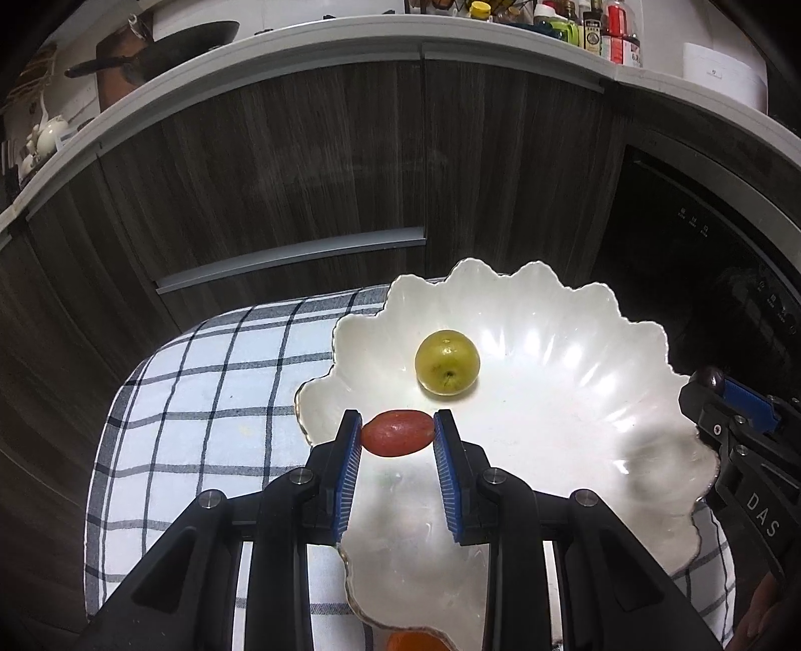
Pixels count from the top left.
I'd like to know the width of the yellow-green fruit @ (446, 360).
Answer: 0.047 meters
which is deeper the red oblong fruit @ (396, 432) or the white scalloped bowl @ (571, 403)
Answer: the white scalloped bowl
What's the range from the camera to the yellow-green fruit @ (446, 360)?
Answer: 0.211 meters
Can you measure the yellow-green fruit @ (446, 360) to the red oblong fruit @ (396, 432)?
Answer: 0.106 meters
